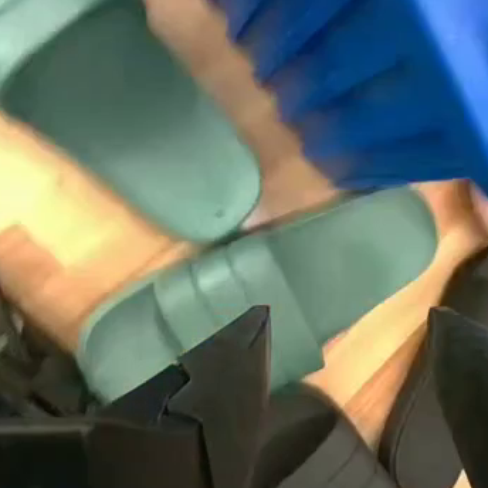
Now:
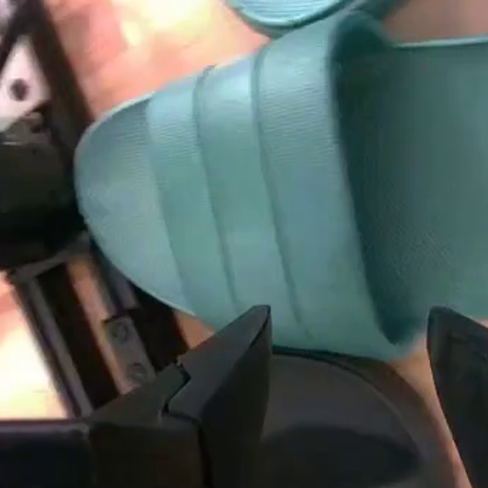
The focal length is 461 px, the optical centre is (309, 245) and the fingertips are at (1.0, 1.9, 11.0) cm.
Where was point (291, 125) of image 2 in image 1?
[261, 278]
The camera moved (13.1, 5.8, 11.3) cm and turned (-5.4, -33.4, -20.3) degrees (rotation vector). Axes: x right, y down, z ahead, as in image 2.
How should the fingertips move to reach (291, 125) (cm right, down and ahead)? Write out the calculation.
Same point in image 1: (261, 278)
Lens distortion: small
With the camera's turn undone = (261, 278) rotated by (5.4, 33.4, 20.3) degrees = (540, 267)
Shift in x = 540 - 291 = 249 px
Pixels from centre = 540 - 309 = 231 px
Depth = (focal length · move right - pixels from centre · move ahead) / shift = (461 · 13.1 - 231 · 11.3) / 249 = (6039.1 - 2610.3) / 249 = 3428.8 / 249 = 13.8 cm
Right of the camera = (x - centre x) · depth / focal length = (291 - 309) · 13.8 / 461 = -0.5 cm
Down from the camera = (y - centre y) · depth / focal length = (125 - 245) · 13.8 / 461 = -3.6 cm
Offset = (right, down, depth) - fingertips = (-0.5, -3.6, 13.8) - (1.0, 1.9, 11.0) = (-1.5, -5.5, 2.8) cm
Between the fingers? no
